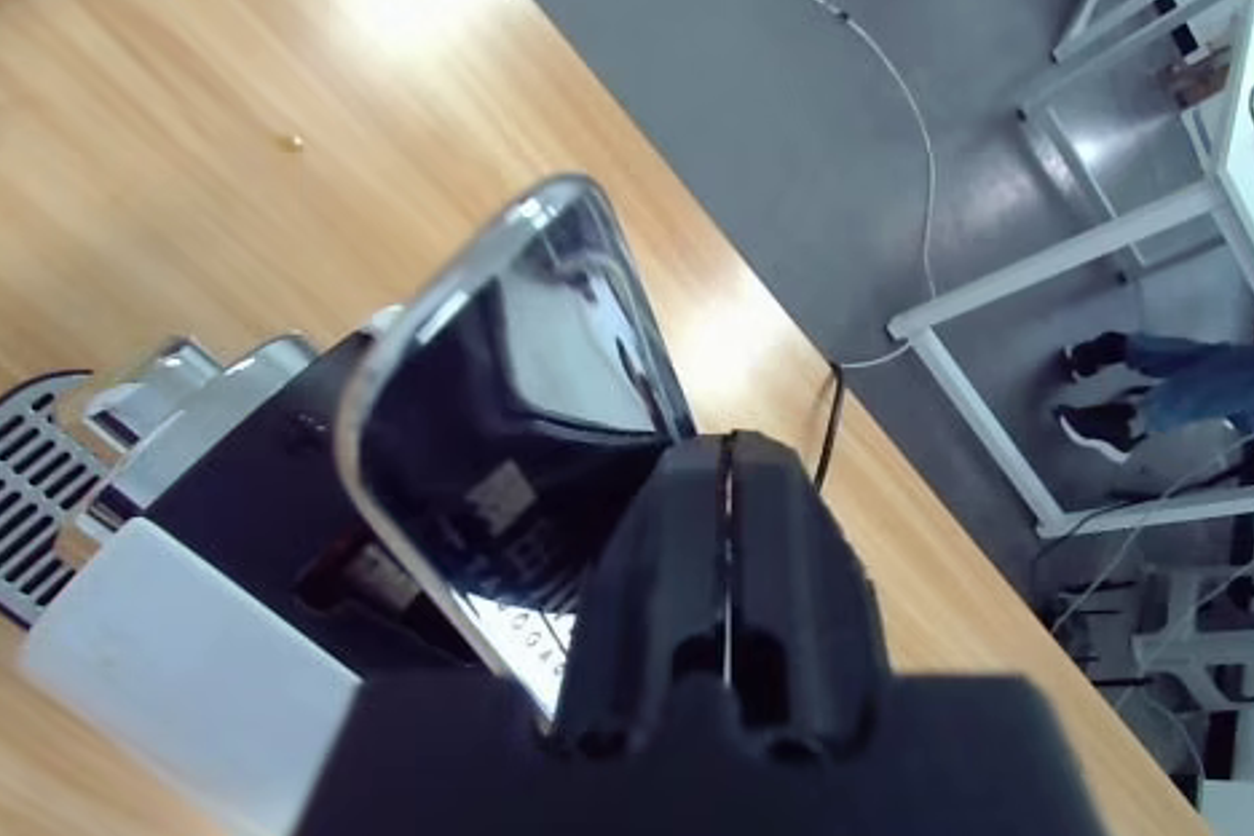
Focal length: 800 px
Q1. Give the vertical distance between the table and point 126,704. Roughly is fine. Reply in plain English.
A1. It's 191 millimetres up.

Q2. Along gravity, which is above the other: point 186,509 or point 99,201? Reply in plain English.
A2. Point 186,509 is higher.

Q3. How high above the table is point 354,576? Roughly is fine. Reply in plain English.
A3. It's 210 millimetres up.

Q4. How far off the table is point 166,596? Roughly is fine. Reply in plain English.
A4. It's 205 millimetres up.

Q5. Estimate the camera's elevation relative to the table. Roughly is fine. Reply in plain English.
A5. The camera is at 359 millimetres.

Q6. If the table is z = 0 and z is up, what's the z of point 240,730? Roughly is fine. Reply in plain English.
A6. It's 198 millimetres up.

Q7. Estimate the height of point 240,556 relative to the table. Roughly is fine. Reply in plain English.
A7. It's 210 millimetres up.

